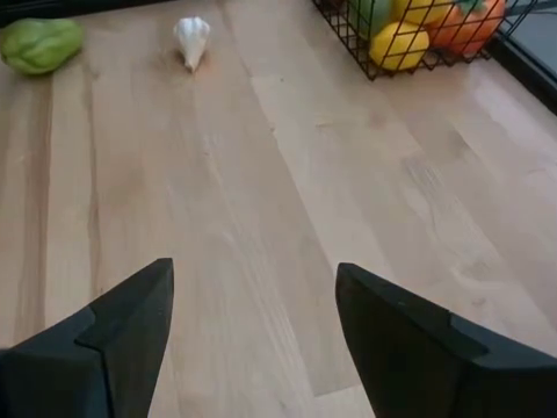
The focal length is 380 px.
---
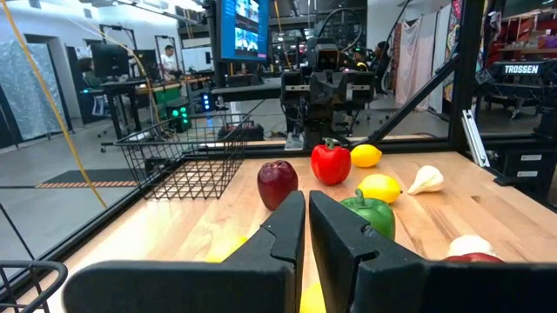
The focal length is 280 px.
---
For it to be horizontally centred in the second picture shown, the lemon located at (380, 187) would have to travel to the left.
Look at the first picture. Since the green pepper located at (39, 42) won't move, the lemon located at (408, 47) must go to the left in the image to meet it.
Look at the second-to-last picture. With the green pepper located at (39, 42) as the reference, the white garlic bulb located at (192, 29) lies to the right in the picture.
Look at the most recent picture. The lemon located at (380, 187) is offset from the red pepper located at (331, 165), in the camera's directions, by 2.6 in to the right, 1.4 in down and 2.9 in back.
